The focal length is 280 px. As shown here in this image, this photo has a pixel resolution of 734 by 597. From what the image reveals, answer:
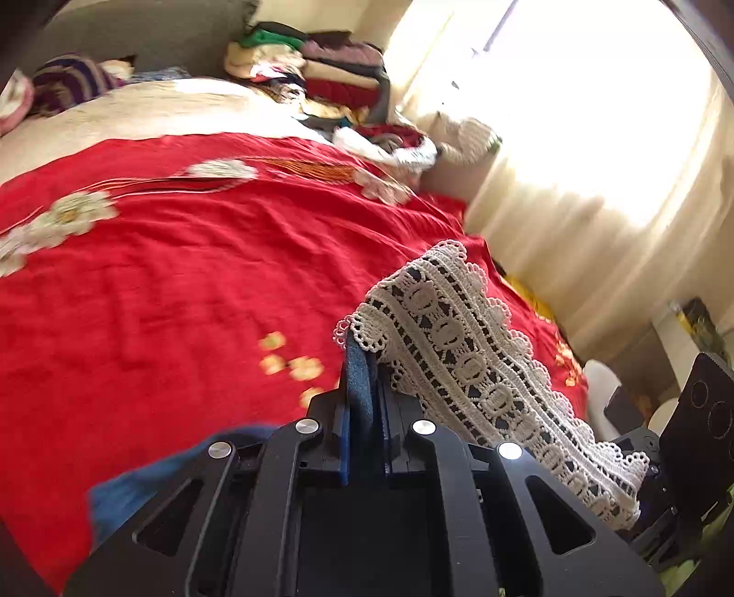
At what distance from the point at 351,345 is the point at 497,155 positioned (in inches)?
65.04

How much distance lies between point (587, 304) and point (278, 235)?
5.319ft

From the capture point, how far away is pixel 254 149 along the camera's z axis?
1.300 ft

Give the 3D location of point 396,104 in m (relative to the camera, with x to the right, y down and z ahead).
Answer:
(0.192, -1.205, 1.396)

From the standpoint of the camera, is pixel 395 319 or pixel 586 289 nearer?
pixel 395 319

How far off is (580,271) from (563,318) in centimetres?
30.3

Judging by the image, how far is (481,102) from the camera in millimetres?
1422

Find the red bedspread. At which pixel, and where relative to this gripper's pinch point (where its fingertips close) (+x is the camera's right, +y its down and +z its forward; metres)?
(184, 276), offset (-0.147, -0.057, 0.066)

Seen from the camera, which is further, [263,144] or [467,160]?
[467,160]

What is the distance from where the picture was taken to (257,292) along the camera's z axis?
22.2 cm

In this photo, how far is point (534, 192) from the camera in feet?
4.134

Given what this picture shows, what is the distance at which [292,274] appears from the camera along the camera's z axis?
253 mm

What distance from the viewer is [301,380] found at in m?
0.186

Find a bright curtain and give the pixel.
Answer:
(596, 184)

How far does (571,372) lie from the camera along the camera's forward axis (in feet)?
1.069

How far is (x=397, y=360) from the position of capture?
0.351 feet

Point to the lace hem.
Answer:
(463, 363)

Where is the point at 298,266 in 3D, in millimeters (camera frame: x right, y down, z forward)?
(-63, -35, 262)

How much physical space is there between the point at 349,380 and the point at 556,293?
65.75 inches

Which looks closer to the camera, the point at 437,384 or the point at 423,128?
the point at 437,384
